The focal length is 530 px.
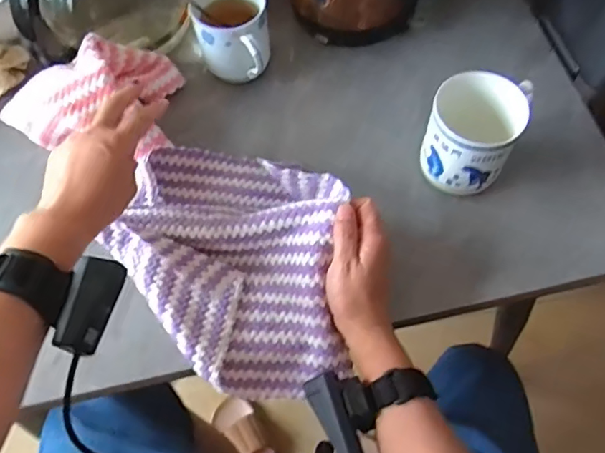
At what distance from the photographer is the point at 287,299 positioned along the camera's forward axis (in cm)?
48.9

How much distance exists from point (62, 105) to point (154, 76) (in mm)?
108

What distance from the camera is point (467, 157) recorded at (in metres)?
0.475

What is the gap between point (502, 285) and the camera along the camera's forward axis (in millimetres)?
499

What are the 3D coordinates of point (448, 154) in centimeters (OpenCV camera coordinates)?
(13.6, -6.7, 48.5)

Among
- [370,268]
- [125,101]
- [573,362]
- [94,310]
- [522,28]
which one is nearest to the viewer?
[94,310]

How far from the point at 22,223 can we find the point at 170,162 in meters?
0.168

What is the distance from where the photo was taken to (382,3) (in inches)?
22.90

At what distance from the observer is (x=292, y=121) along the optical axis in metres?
0.596

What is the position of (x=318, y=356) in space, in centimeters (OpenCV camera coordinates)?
(1.5, 11.7, 47.5)

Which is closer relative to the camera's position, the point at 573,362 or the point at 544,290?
the point at 544,290

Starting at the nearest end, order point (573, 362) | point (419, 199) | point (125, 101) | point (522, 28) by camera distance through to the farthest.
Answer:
point (125, 101)
point (419, 199)
point (522, 28)
point (573, 362)

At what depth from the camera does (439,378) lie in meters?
0.624

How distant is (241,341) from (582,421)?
97.7 cm

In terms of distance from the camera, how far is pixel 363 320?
1.422 feet

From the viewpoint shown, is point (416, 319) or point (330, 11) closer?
point (416, 319)

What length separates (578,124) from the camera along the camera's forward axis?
0.575 meters

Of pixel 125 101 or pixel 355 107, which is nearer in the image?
pixel 125 101

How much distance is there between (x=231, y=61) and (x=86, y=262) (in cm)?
27.5

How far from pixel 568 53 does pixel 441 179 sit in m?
0.249

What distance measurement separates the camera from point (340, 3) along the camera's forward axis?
0.581 metres

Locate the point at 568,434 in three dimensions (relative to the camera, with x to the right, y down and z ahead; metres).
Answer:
(0.583, 0.457, 1.145)

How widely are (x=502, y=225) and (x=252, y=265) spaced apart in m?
0.253
